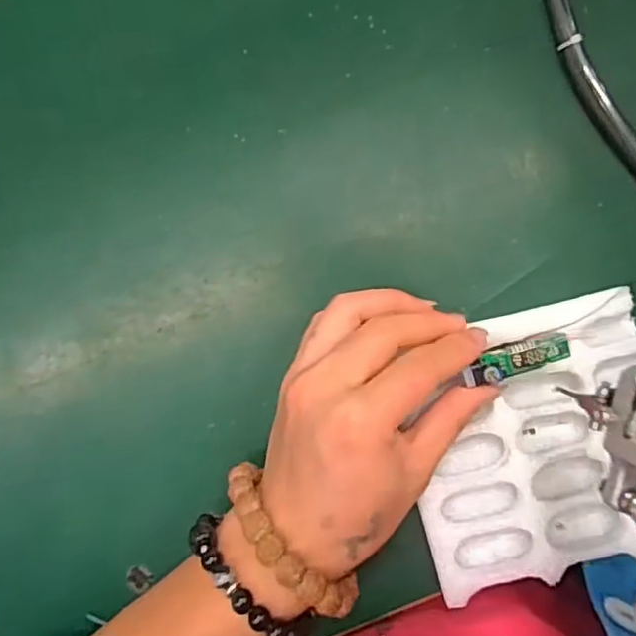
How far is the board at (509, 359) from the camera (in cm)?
29.5
